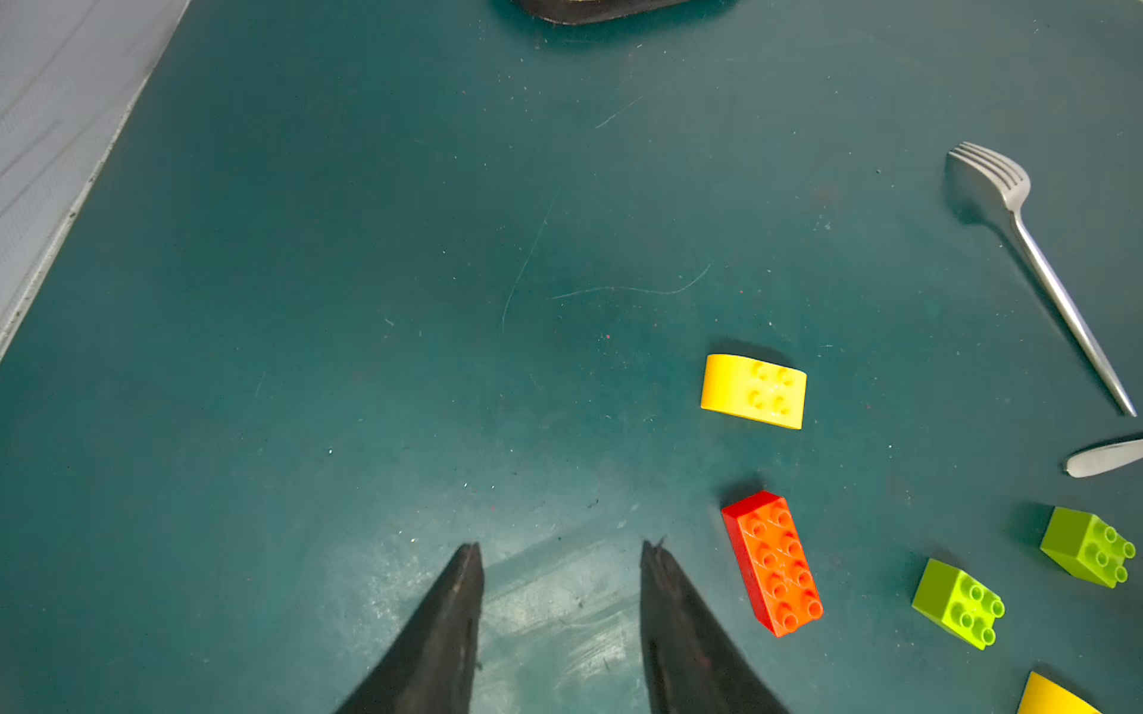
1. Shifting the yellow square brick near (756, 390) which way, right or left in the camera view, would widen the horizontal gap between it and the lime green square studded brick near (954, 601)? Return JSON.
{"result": "left"}
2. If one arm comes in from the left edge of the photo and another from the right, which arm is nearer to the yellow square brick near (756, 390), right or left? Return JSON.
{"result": "right"}
